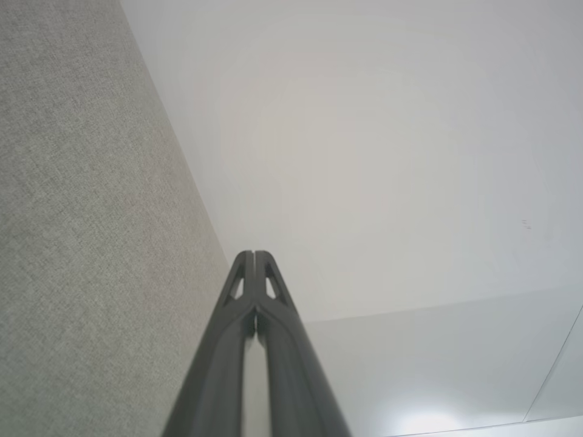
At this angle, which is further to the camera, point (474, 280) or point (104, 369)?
point (474, 280)

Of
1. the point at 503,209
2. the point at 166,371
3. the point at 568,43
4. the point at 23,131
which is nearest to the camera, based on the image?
the point at 23,131

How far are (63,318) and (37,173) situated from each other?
0.087 meters

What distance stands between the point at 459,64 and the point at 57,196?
0.541m

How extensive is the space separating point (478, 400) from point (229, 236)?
0.920m

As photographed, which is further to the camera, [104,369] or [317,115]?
[317,115]

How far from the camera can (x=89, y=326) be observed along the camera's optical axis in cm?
17.8

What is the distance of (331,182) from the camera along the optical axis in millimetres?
598

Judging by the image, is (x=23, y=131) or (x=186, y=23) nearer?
(x=23, y=131)

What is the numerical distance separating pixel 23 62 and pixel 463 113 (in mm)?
566

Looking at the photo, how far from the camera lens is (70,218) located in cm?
17.7

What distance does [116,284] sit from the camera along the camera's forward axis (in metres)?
0.207

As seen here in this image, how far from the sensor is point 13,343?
13.3 cm

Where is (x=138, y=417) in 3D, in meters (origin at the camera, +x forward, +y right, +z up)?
(0.208, -0.110, -0.145)

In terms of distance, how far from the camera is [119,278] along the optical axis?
0.693 ft

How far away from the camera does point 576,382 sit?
0.906 metres

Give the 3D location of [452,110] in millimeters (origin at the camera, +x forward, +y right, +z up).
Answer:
(505, 260, 175)

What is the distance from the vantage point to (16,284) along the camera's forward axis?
5.45 inches

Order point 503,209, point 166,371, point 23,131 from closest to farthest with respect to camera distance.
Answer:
point 23,131, point 166,371, point 503,209

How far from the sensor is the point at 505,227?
624 mm

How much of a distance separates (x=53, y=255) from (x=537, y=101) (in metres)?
0.649

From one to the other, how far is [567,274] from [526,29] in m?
0.527

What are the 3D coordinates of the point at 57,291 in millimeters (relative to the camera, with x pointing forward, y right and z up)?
(160, -136, -43)
